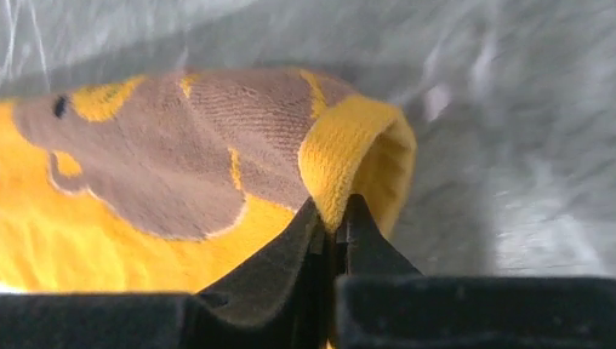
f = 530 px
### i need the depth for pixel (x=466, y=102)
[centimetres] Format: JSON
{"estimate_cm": 15.3}

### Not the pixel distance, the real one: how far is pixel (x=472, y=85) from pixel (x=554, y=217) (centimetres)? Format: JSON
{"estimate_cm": 4.6}

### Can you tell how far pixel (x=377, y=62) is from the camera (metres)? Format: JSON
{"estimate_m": 0.165}

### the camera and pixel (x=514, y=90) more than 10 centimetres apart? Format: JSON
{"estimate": true}

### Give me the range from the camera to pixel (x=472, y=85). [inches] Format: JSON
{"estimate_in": 5.9}

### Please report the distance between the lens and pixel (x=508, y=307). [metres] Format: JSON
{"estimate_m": 0.033}

